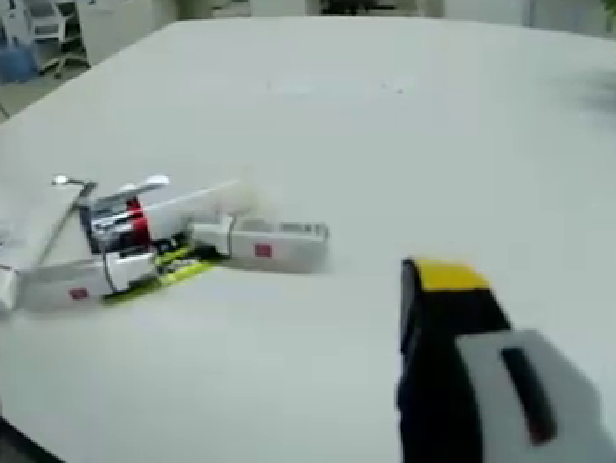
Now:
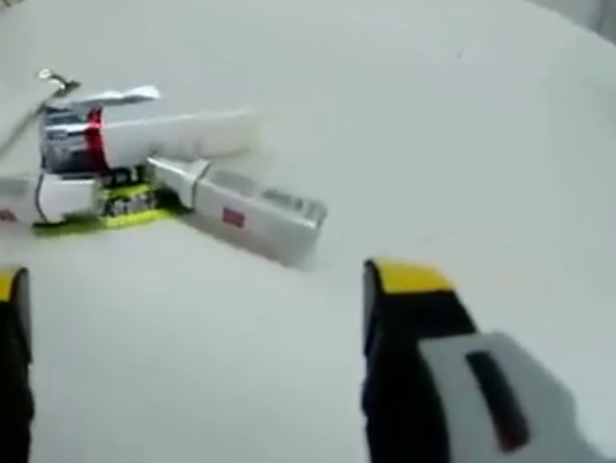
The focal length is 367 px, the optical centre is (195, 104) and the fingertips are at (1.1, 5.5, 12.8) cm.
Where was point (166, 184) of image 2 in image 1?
[203, 242]
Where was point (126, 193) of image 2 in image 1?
[172, 256]
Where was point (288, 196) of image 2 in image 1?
[298, 224]
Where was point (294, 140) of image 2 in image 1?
[288, 190]
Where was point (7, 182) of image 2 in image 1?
[65, 268]
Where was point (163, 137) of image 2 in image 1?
[190, 208]
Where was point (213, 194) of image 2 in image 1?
[244, 238]
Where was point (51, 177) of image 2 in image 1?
[112, 256]
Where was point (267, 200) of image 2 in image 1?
[285, 231]
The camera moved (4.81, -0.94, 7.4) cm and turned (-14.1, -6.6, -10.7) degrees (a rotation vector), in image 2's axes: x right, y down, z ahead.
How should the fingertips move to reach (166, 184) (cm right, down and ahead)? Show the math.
Same point in image 1: (203, 242)
Lens distortion: small
With the camera's turn undone = (203, 242) rotated by (14.1, 6.6, 10.7) degrees = (227, 150)
Disparity in x = 227 - 166 = 61 px
Pixels from centre = 227 - 195 = 32 px
Depth = (focal length * move right - pixels from centre * move ahead) / disparity = (367 * 4.81 - 32 * 7.4) / 61 = (1765.27 - 236.8) / 61 = 1528.47 / 61 = 25.1 cm
Right of the camera = (x - centre x) * depth / focal length = (166 - 195) * 25.1 / 367 = -2.0 cm
Down from the camera = (y - centre y) * depth / focal length = (184 - 104) * 25.1 / 367 = 5.5 cm
From the fingertips = (right, down, depth) - fingertips = (-2.0, 5.5, 25.1) - (1.1, 5.5, 12.8) = (-3.1, 0.0, 12.3) cm
Between the fingers? no
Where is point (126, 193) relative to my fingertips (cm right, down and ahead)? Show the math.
Same point in image 1: (172, 256)
Lens distortion: small
With the camera's turn undone = (172, 256) rotated by (14.1, 6.6, 10.7) degrees = (197, 156)
Disparity in x = 197 - 126 = 71 px
Pixels from centre = 197 - 195 = 2 px
Depth = (focal length * move right - pixels from centre * move ahead) / disparity = (367 * 4.81 - 2 * 7.4) / 71 = (1765.27 - 14.8) / 71 = 1750.47 / 71 = 24.7 cm
Right of the camera ≈ -4.8 cm
Down from the camera ≈ 6.2 cm
From the fingertips = (right, down, depth) - fingertips = (-4.8, 6.2, 24.7) - (1.1, 5.5, 12.8) = (-5.9, 0.7, 11.9) cm
Between the fingers? no
